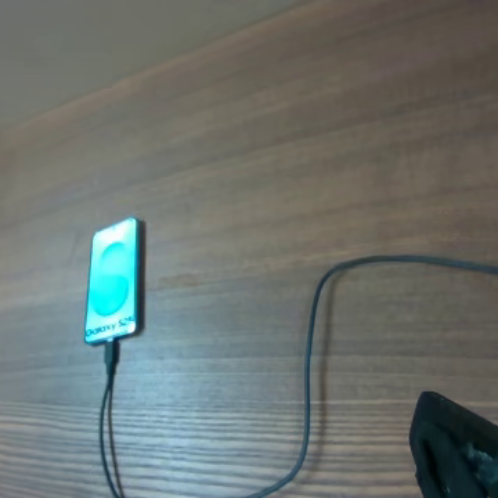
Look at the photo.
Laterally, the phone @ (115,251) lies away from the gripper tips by 9.7 centimetres left.
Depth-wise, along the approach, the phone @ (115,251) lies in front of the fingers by 40.2 centimetres.
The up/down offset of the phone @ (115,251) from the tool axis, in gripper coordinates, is 15.0 centimetres down.
